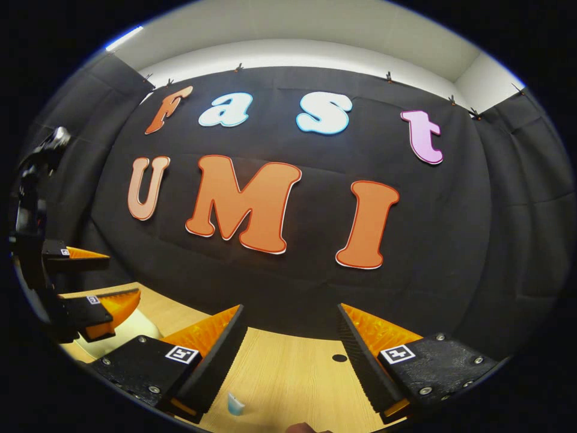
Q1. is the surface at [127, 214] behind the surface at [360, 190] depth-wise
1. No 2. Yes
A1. 2.

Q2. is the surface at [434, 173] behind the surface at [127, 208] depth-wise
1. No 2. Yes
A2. 1.

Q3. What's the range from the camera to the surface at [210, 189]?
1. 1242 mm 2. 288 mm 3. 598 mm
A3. 3.

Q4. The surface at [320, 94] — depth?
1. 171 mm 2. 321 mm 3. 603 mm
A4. 3.

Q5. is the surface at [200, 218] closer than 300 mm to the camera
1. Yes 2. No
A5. 2.

